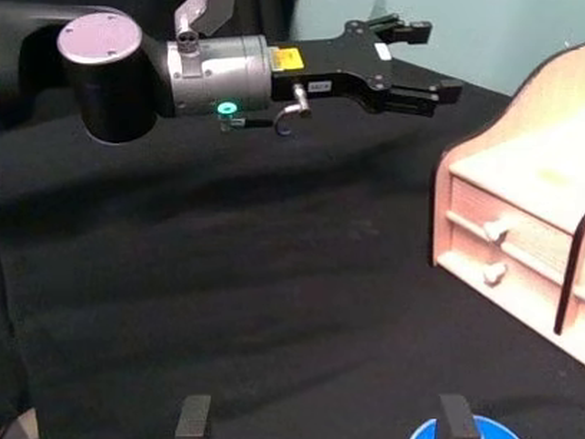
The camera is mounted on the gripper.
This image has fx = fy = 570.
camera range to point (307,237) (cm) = 48.4
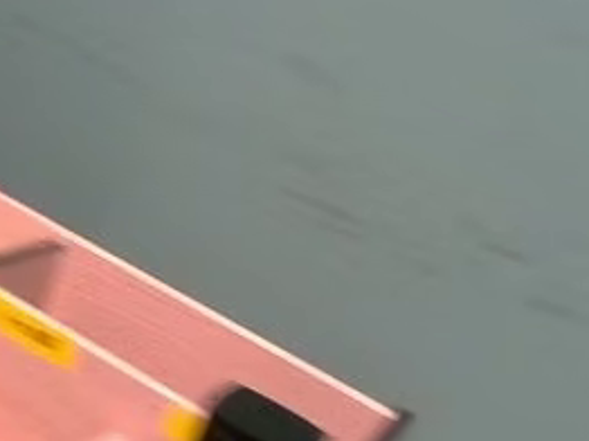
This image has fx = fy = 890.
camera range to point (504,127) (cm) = 43.3
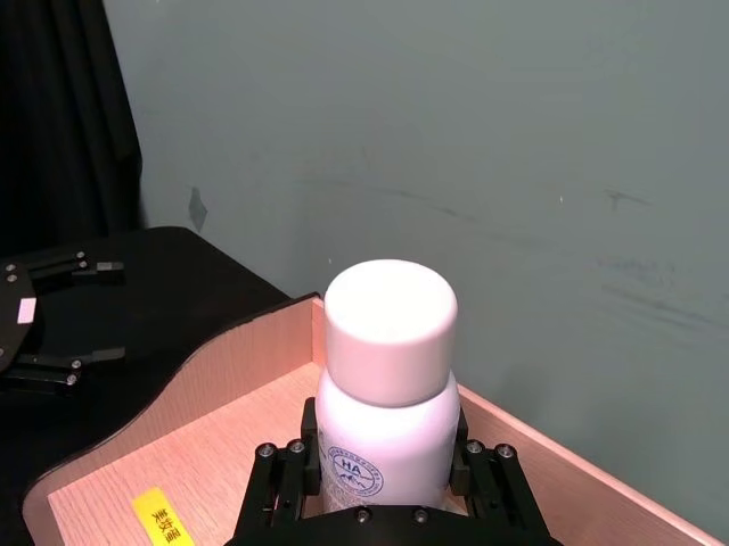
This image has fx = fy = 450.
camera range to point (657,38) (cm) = 23.5
